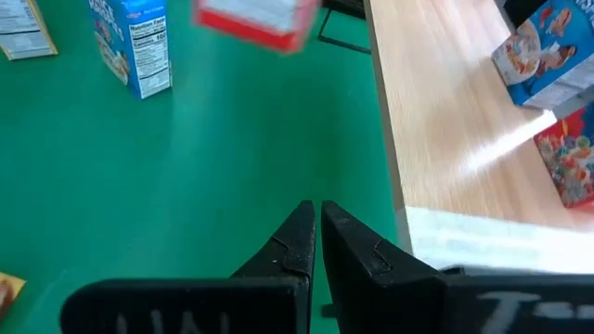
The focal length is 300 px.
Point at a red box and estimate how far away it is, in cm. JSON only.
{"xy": [563, 142], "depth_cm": 24.4}
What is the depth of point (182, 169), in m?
0.313
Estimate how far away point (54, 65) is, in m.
0.327
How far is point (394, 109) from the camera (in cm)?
23.4
